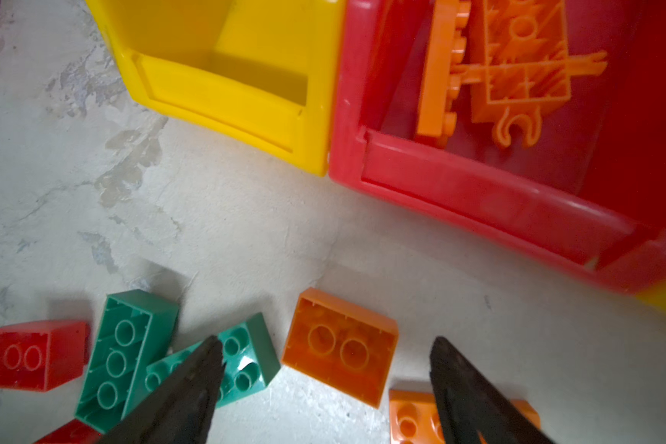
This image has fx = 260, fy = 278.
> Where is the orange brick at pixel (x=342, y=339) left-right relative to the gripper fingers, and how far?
0.9 cm to the right
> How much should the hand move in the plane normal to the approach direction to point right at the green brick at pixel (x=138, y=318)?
10.3 cm to the left; 2.7 cm down
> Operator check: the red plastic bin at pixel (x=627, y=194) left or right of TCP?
right
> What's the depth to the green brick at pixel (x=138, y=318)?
roughly 14.4 cm
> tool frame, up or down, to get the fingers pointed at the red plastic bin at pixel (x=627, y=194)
up
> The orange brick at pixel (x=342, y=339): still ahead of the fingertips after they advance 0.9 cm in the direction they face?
yes
